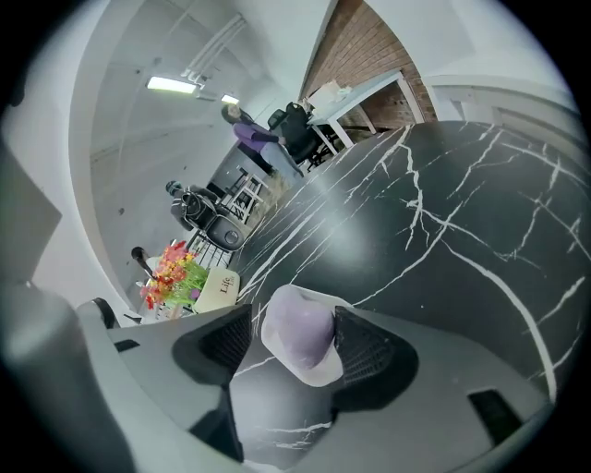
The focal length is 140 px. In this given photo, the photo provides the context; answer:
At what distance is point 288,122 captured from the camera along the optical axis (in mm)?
1700

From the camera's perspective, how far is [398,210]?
13.5 centimetres

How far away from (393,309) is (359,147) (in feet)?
1.099

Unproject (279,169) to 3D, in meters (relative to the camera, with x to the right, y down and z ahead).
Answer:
(-0.163, -0.797, 1.522)

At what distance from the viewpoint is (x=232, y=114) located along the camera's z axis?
1.140 m

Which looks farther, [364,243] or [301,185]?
[301,185]

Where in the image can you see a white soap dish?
[321,375]

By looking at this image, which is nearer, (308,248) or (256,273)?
(308,248)

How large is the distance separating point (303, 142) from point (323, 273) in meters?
2.059

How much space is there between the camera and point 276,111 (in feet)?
5.348

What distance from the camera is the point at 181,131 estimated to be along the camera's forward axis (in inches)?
108.91

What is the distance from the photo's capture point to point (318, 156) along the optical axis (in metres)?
2.364

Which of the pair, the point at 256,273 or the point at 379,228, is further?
the point at 256,273

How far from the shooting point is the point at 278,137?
1339 millimetres

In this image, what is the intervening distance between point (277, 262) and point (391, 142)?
317 mm

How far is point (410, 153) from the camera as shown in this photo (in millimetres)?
156

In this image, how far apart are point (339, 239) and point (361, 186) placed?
0.102m

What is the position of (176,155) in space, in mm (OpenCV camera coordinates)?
(-3782, -2674, 3337)
